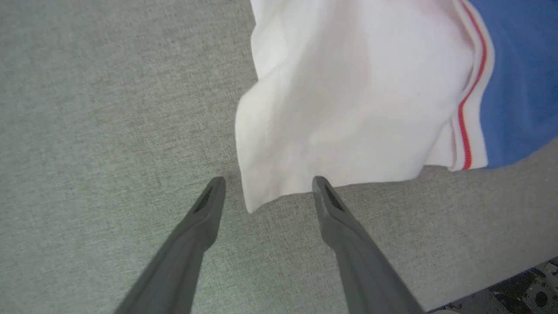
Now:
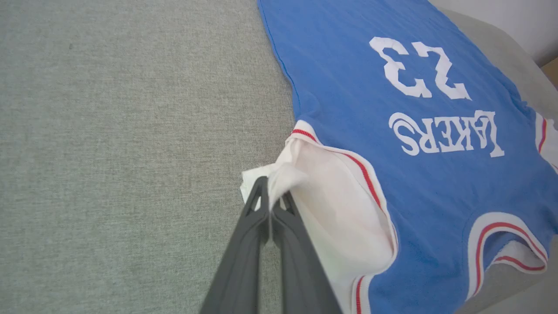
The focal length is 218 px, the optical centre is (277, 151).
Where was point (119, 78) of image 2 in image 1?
[39, 57]
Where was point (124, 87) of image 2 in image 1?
[47, 68]
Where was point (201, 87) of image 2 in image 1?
[138, 34]
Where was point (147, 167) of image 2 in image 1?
[103, 171]
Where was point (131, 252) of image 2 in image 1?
[122, 269]
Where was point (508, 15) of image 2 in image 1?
out of view
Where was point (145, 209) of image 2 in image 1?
[119, 221]
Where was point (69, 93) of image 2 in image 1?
out of view
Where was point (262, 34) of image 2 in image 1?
out of view
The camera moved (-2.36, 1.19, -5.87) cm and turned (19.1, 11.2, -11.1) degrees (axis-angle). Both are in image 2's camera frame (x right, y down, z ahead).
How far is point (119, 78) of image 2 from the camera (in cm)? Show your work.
In image 1: (39, 57)
Lens distortion: too large to triangulate
Depth ≈ 15.7 cm
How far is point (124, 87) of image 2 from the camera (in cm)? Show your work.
In image 1: (47, 68)
Lens distortion: too large to triangulate
Depth ≈ 15.5 cm
